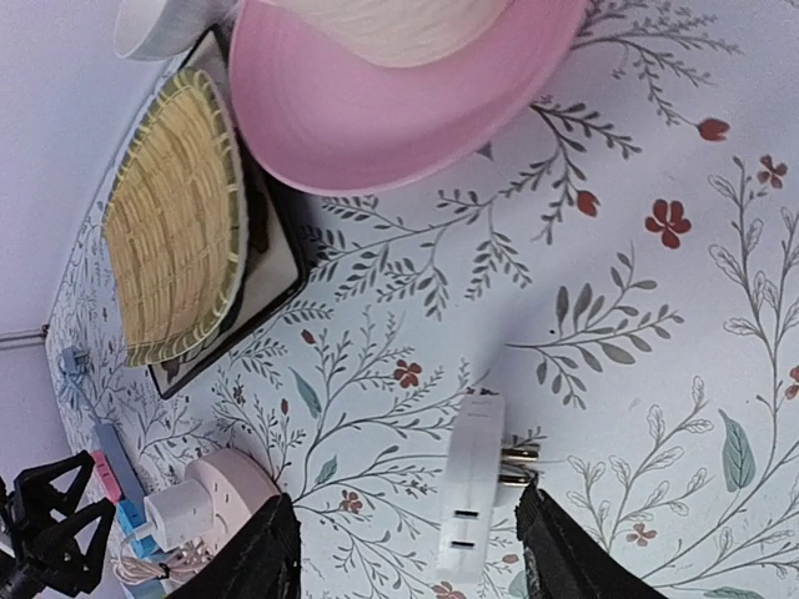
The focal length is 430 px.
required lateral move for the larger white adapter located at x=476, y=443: right
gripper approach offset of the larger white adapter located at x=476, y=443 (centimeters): 3
